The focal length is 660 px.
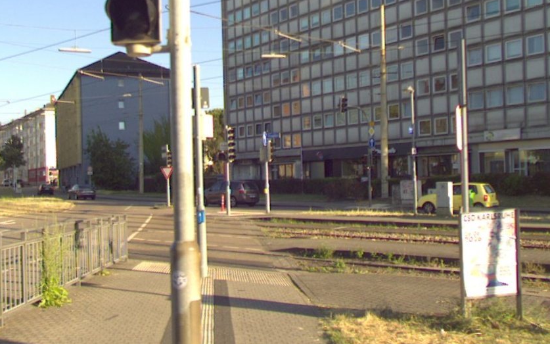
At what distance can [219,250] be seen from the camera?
50.5 feet

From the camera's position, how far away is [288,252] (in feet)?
48.3

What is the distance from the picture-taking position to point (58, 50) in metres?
30.8

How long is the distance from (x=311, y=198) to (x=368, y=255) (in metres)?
31.7

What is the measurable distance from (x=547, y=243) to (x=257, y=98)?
2096 inches

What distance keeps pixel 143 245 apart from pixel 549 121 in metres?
32.9

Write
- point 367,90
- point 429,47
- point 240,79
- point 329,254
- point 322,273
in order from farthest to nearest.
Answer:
point 240,79 → point 367,90 → point 429,47 → point 329,254 → point 322,273

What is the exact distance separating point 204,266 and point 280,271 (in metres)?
1.67

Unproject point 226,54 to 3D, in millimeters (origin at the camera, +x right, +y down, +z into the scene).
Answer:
(-5266, -12106, 69298)

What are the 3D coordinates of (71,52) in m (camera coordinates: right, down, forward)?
(-9.89, -5.61, 31.03)

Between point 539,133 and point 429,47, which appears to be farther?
point 429,47

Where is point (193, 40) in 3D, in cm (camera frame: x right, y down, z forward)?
(-43, -66, 338)

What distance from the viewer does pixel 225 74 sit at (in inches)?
2734

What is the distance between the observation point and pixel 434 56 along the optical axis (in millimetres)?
48600

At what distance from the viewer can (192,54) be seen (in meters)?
3.41

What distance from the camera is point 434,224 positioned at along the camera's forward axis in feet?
69.7

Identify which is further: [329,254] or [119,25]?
[329,254]

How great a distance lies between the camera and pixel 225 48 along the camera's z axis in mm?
69512

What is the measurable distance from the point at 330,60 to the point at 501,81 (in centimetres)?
1634

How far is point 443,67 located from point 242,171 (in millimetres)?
27375

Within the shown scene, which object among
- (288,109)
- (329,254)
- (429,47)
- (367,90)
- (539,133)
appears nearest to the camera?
(329,254)

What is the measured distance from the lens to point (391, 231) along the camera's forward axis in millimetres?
20099

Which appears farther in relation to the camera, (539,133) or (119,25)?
(539,133)
